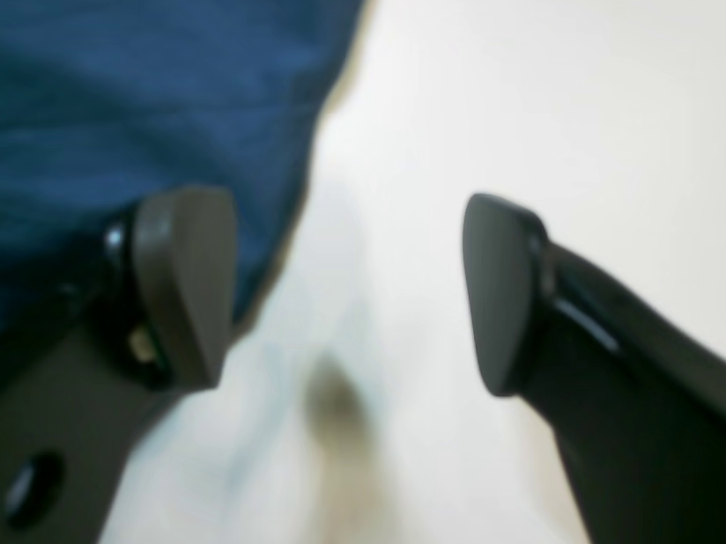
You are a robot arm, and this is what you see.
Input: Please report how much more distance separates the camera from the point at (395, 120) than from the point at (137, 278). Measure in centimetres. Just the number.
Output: 8.6
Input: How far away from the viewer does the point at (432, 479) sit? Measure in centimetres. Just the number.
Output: 14.9
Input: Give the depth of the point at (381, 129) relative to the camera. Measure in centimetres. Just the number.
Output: 16.2
